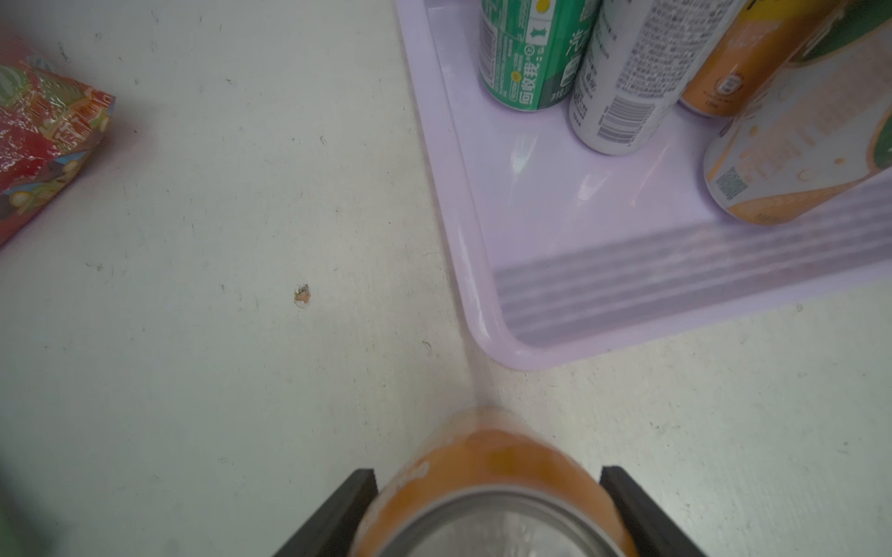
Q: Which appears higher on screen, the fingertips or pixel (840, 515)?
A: the fingertips
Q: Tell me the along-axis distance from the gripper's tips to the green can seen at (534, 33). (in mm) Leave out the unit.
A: 133
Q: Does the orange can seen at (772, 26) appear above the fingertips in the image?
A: yes
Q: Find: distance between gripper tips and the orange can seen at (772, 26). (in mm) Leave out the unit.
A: 240
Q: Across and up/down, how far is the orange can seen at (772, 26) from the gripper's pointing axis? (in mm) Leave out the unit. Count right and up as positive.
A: (148, 133)
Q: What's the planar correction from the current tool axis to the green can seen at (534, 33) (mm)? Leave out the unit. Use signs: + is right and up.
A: (30, 129)
